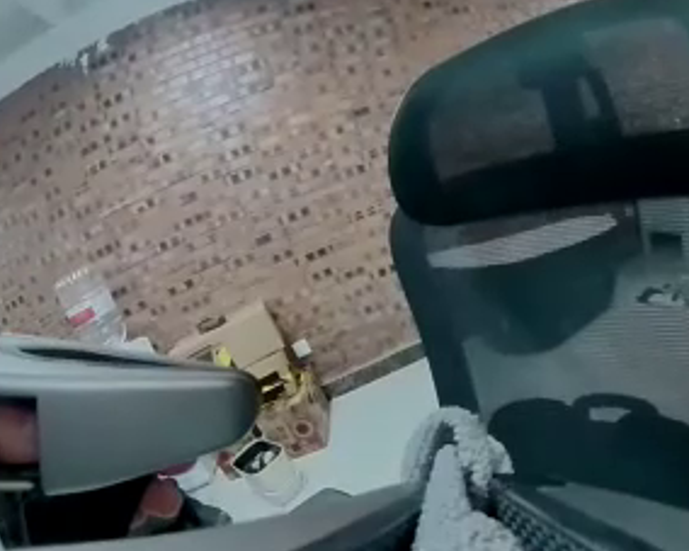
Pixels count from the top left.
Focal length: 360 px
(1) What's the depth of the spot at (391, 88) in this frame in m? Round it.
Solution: 2.0
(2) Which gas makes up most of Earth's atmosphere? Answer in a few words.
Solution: Nitrogen
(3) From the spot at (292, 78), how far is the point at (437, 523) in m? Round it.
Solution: 2.2
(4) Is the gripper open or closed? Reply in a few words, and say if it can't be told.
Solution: Can't tell from this view
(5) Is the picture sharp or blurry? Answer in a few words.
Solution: Somewhat blurry
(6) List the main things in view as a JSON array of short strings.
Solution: ["mesh office chair", "brick-patterned wall", "open cardboard box", "large clear plastic bottle", "grey fluffy cloth", "grey plastic part in the foreground"]
